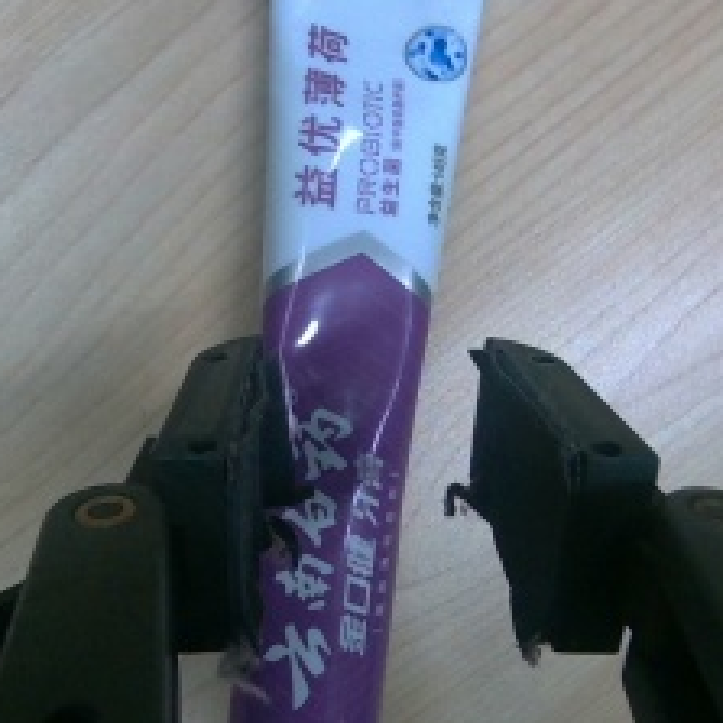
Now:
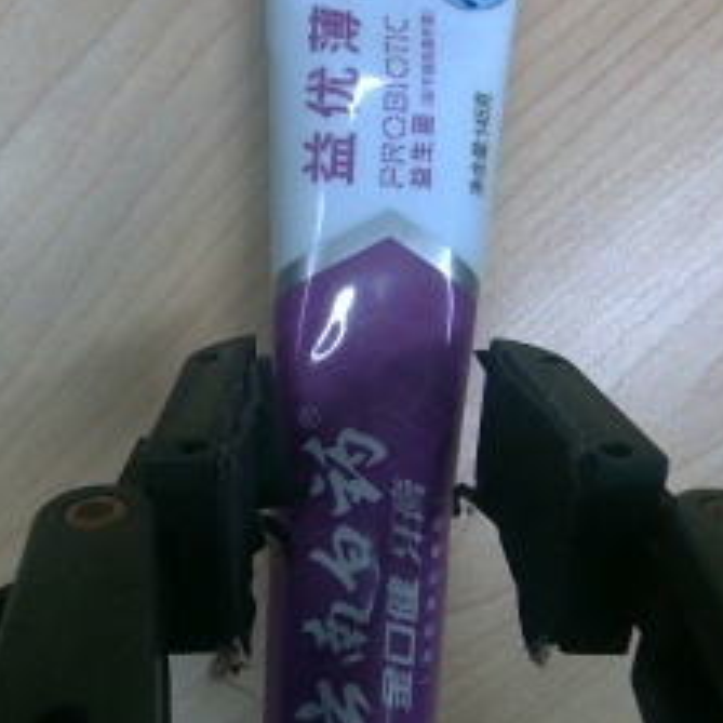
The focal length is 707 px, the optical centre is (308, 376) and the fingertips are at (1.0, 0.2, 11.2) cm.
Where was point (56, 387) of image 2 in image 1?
[65, 371]
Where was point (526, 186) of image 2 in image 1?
[474, 225]
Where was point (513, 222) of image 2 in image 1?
[463, 253]
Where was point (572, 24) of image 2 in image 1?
[514, 99]
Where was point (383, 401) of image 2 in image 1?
[351, 387]
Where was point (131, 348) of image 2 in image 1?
[135, 340]
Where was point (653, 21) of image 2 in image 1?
[577, 102]
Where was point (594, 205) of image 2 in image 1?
[529, 244]
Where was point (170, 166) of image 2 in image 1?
[179, 189]
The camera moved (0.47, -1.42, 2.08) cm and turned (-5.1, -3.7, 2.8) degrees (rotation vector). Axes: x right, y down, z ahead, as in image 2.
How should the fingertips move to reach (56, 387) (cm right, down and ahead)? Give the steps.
Same point in image 1: (65, 371)
Lens distortion: small
Without the rotation = (65, 371) rotated by (5.1, 3.7, -2.8) degrees = (113, 319)
Parallax in y = 319 - 387 = -68 px
Pixels from centre = 319 - 376 = -57 px
Depth = (focal length × move down - pixels from centre × move ahead) / parallax = (707 × (-1.42) - (-57) × 2.08) / (-68) = (-1003.94 - (-118.56)) / (-68) = -885.38 / (-68) = 13.0 cm
Right of the camera = (x - centre x) × depth / focal length = (56 - 308) × 13.0 / 707 = -4.6 cm
Down from the camera = (y - centre y) × depth / focal length = (387 - 376) × 13.0 / 707 = 0.2 cm
Offset = (right, down, depth) - fingertips = (-4.6, 0.2, 13.0) - (1.0, 0.2, 11.2) = (-5.6, 0.0, 1.8) cm
Between the fingers? no
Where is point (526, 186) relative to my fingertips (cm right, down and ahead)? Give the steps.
Same point in image 1: (474, 225)
Lens distortion: small
Without the rotation = (474, 225) rotated by (5.1, 3.7, -2.8) degrees = (518, 145)
Parallax in y = 145 - 186 = -41 px
Pixels from centre = 145 - 376 = -231 px
Depth = (focal length × move down - pixels from centre × move ahead) / parallax = (707 × (-1.42) - (-231) × 2.08) / (-41) = (-1003.94 - (-480.48)) / (-41) = -523.46 / (-41) = 12.8 cm
Right of the camera = (x - centre x) × depth / focal length = (526 - 308) × 12.8 / 707 = 3.9 cm
Down from the camera = (y - centre y) × depth / focal length = (186 - 376) × 12.8 / 707 = -3.4 cm
Offset = (right, down, depth) - fingertips = (3.9, -3.4, 12.8) - (1.0, 0.2, 11.2) = (2.9, -3.6, 1.6) cm
Between the fingers? no
